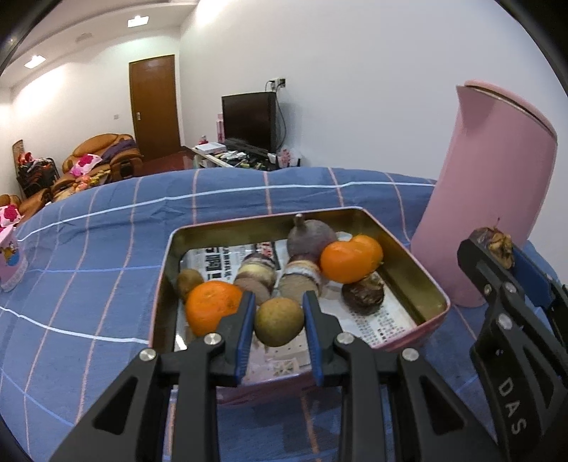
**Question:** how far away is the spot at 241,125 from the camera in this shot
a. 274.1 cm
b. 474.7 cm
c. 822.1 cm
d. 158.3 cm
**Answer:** d

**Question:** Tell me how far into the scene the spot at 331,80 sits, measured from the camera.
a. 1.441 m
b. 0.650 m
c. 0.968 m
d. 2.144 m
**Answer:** c

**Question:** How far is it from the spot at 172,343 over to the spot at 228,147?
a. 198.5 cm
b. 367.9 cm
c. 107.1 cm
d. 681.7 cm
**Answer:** a

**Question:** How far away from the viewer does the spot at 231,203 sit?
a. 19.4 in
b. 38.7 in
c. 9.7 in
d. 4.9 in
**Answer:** c

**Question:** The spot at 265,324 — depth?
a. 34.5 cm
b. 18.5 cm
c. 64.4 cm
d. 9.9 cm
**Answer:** d

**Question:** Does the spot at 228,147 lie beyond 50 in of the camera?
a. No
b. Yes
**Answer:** b

